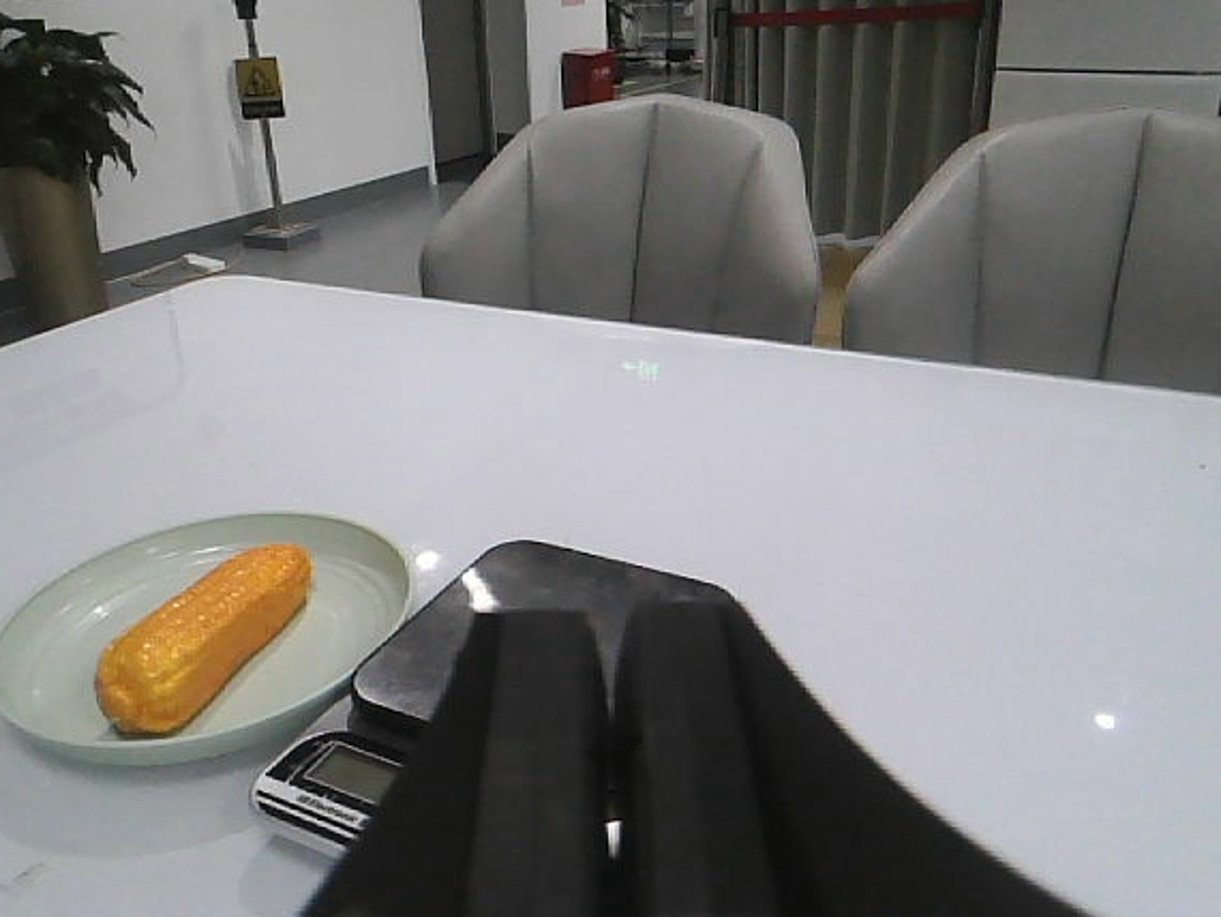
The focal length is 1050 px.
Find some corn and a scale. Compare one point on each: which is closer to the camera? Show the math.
Corn: at (170, 665), depth ≈ 46.1 cm
Scale: at (318, 793), depth ≈ 40.8 cm
Comparison: 40.8 < 46.1
Closer: scale
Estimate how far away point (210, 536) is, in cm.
60.2
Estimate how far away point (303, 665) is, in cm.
51.0
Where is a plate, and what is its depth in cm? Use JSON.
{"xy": [46, 650], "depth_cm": 52.1}
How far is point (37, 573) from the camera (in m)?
0.617
